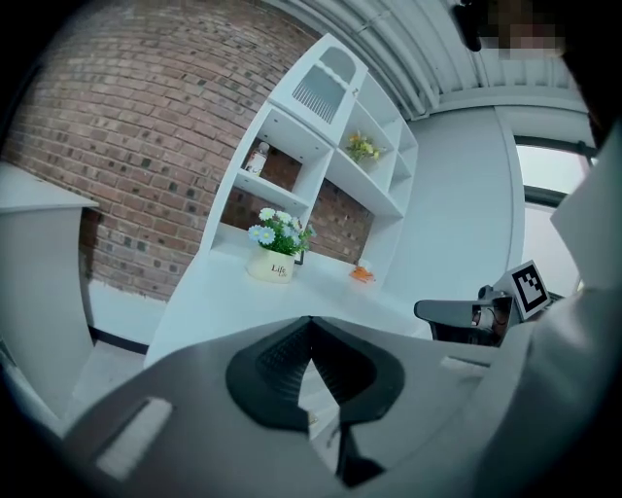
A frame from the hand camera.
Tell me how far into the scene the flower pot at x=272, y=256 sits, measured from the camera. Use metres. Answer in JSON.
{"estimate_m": 0.348}
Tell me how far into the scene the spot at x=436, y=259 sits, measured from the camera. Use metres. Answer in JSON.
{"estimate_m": 0.870}
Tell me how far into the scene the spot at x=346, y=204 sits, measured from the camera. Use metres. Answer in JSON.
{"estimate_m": 1.024}
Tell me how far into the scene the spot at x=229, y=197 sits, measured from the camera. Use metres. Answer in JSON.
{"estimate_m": 0.619}
